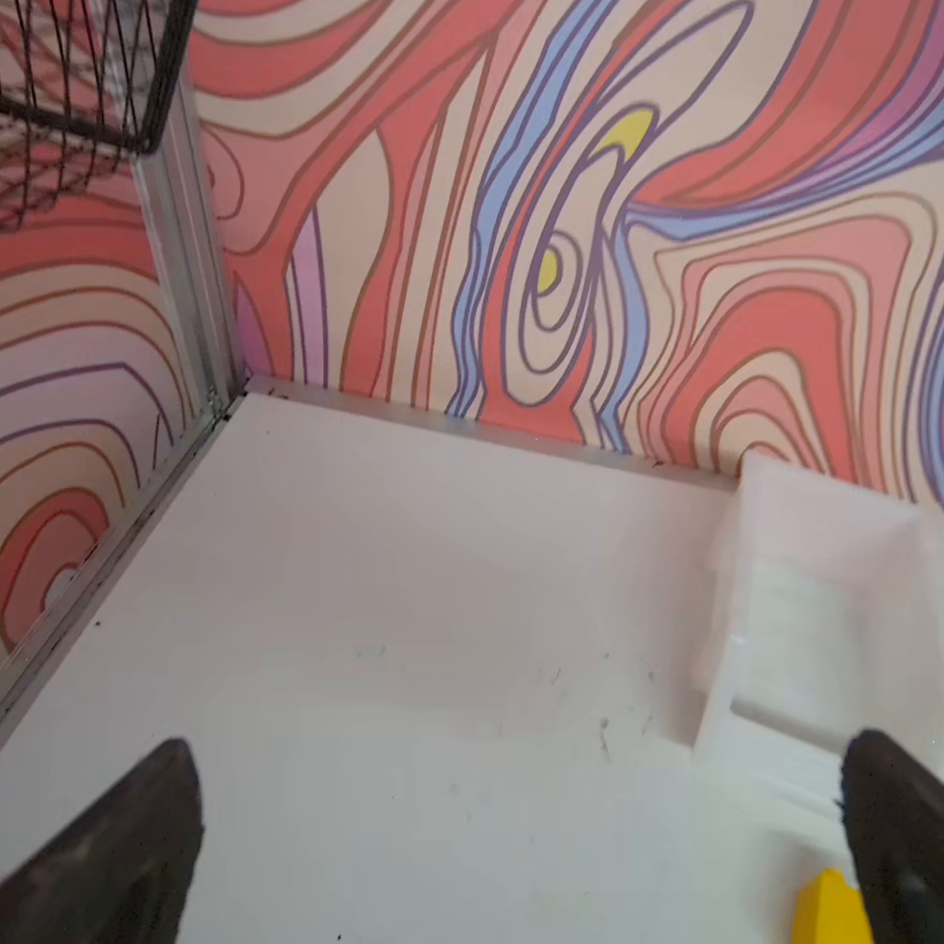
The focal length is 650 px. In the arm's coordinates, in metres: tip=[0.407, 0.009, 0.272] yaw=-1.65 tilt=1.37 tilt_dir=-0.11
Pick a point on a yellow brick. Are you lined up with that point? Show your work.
Yellow brick: at (827, 939)
Going straight down, the gripper lands: below the image
Error right in the image ≈ 0.176 m
Error up in the image ≈ 0.044 m
Image right, in the arm's axes = (cos(yaw), sin(yaw)) = (cos(-1.65), sin(-1.65)) = (-0.079, -0.997)
Image up, in the arm's axes = (-sin(yaw), cos(yaw)) = (0.997, -0.079)
Move = error right * image right + error up * image up = 0.176 * (-0.079, -0.997) + 0.044 * (0.997, -0.079) = (0.030, -0.179) m
Target = tip + move = (0.407, 0.009) + (0.030, -0.179) = (0.437, -0.170) m
Distance to move = sqrt(0.030^2 + (-0.179)^2) = 0.181 m
Lined up (within 0.02 m)? 0.181 >= 0.02, so no
